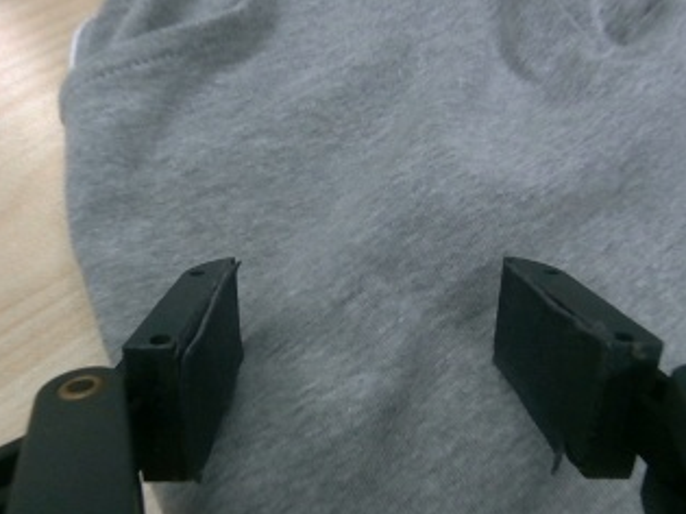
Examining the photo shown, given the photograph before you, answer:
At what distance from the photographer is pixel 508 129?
13.3 centimetres

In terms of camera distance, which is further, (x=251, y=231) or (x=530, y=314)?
(x=251, y=231)

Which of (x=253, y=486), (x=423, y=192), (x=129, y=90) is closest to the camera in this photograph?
(x=253, y=486)

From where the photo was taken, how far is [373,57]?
0.491ft

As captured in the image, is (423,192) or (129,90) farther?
(129,90)

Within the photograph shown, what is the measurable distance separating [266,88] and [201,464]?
0.107m

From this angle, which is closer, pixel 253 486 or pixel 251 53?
pixel 253 486

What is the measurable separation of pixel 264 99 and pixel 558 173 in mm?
83

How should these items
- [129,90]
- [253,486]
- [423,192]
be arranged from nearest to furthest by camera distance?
[253,486], [423,192], [129,90]

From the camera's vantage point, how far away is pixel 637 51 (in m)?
0.160

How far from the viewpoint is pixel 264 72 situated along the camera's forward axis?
145 mm

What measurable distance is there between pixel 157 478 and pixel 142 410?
0.011 meters

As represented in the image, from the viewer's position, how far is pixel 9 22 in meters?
0.162

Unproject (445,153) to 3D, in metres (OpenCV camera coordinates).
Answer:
(0.026, -0.026, 0.120)

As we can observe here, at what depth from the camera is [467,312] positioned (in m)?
0.100

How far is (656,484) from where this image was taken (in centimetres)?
6.5

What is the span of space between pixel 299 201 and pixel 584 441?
78 mm

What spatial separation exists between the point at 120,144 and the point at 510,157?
0.332ft

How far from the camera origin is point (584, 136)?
0.131 metres

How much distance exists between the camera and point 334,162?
0.412 feet

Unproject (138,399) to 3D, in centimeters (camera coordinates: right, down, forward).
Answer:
(-2.9, 2.0, 6.7)

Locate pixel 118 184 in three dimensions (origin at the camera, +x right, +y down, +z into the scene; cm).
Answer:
(-5.5, -1.8, 11.5)

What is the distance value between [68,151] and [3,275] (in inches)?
1.43
